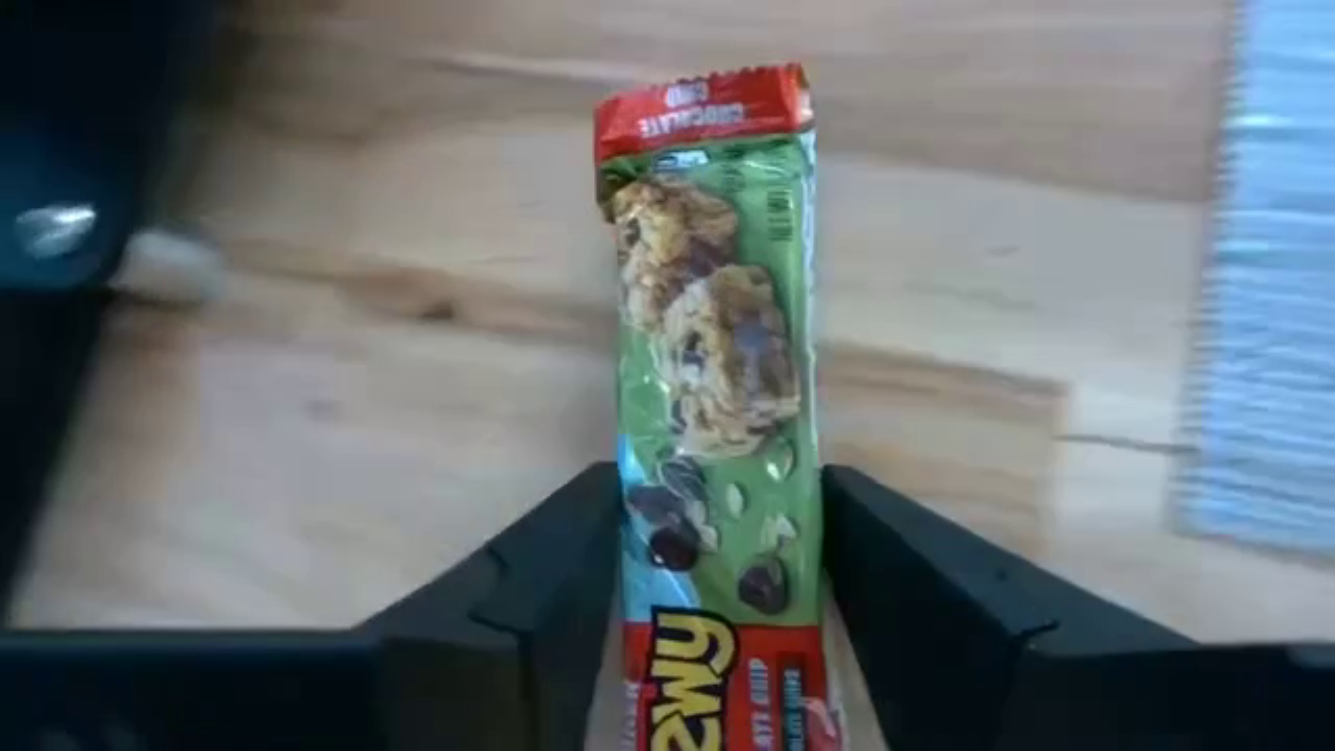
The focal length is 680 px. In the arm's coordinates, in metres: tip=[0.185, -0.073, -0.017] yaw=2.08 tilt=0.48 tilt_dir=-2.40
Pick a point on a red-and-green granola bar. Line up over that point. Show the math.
Red-and-green granola bar: at (710, 313)
Spot straight below the gripper: (734, 500)
Gap right in the picture: about -0.002 m
Gap up in the picture: about 0.025 m
Picture right, in the arm's axes = (cos(yaw), sin(yaw)) = (cos(2.08), sin(2.08)) = (-0.487, 0.873)
Picture up, in the arm's axes = (-sin(yaw), cos(yaw)) = (-0.873, -0.487)
Move = gap right * picture right + gap up * picture up = -0.002 * (-0.487, 0.873) + 0.025 * (-0.873, -0.487) = (-0.021, -0.014) m
New position = tip + move = (0.185, -0.073) + (-0.021, -0.014) = (0.164, -0.087) m
Length of the move = sqrt((-0.021)^2 + (-0.014)^2) = 0.025 m
Lined up already (within 0.02 m)? 0.025 >= 0.02, so no
